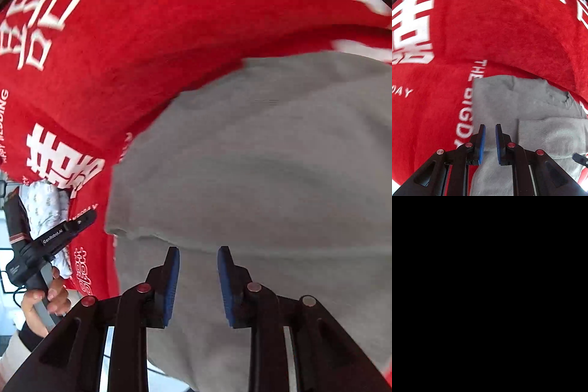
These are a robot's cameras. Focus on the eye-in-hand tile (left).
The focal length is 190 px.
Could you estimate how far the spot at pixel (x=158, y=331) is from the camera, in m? Around 0.203 m
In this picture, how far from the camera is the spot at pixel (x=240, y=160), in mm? Around 178 mm
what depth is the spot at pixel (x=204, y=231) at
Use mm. Around 190 mm
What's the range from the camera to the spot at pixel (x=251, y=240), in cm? Around 15.5 cm
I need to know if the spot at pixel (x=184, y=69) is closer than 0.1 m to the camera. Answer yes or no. No
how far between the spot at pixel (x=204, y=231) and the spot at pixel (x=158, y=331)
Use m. Around 0.162 m
